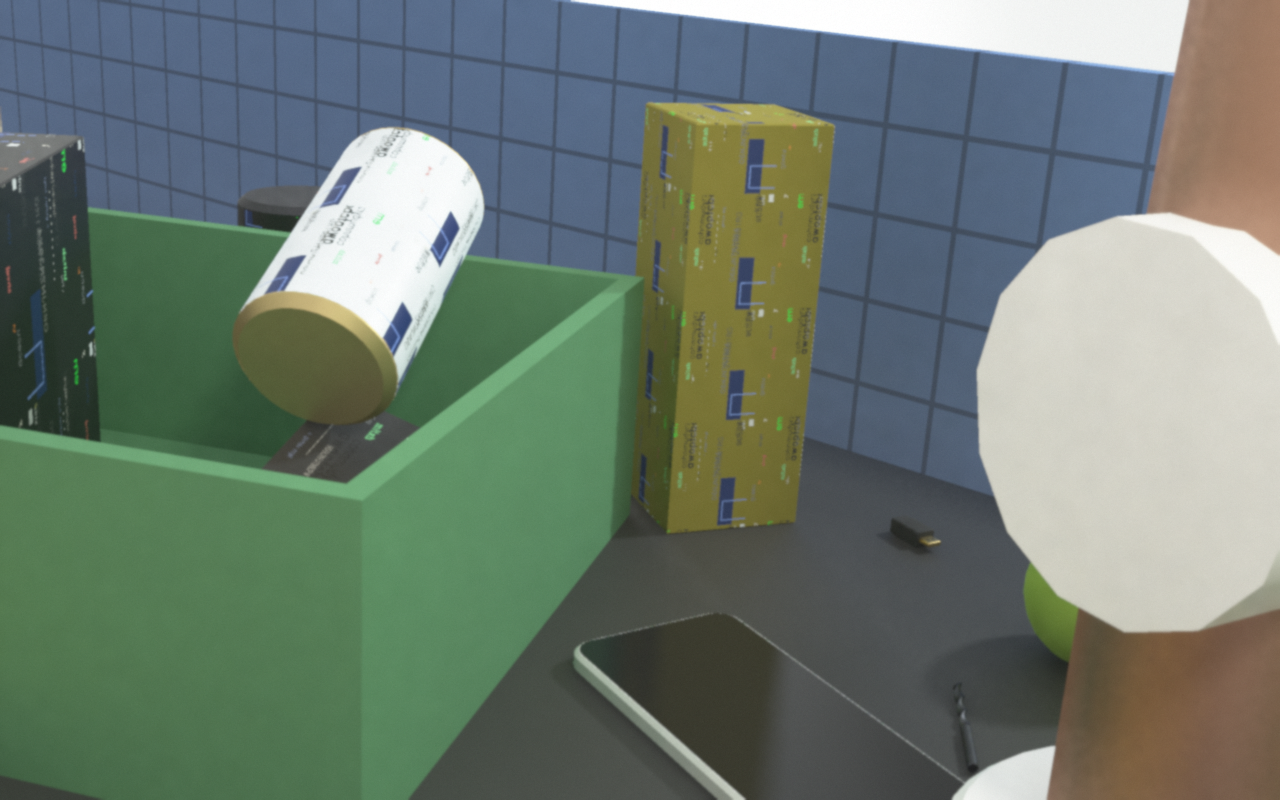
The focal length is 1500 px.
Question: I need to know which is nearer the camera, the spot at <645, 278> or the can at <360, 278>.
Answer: The can at <360, 278>

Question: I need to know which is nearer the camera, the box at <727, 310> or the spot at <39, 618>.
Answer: The spot at <39, 618>

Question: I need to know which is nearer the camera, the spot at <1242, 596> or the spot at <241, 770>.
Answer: The spot at <1242, 596>

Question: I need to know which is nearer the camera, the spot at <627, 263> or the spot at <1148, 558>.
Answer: The spot at <1148, 558>

